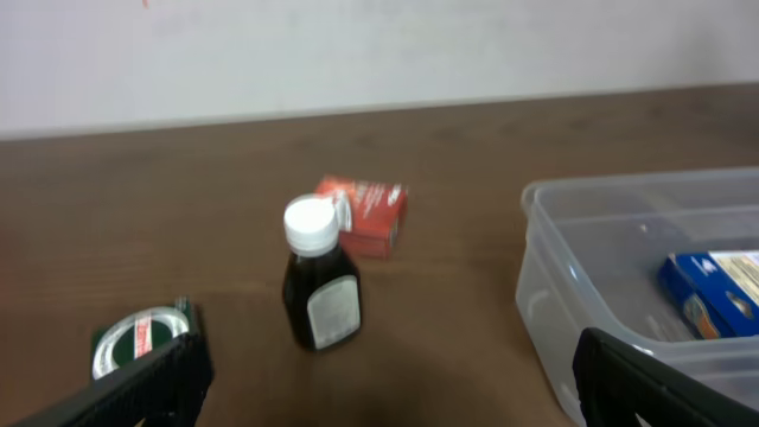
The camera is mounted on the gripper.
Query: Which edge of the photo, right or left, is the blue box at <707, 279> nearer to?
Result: Right.
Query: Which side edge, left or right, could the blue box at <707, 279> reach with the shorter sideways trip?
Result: Right.
